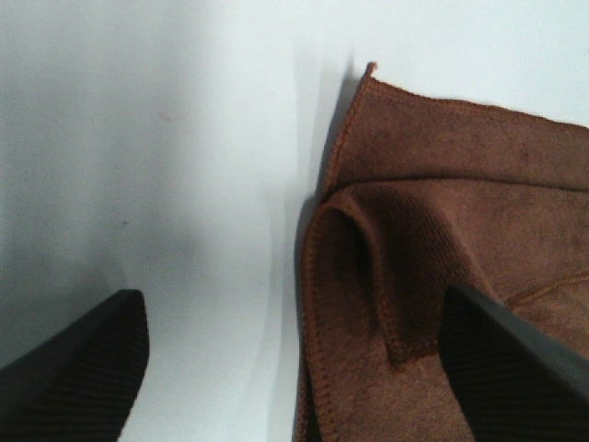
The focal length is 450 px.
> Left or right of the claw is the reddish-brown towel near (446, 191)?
right
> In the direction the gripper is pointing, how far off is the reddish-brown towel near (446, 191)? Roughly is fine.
6 centimeters
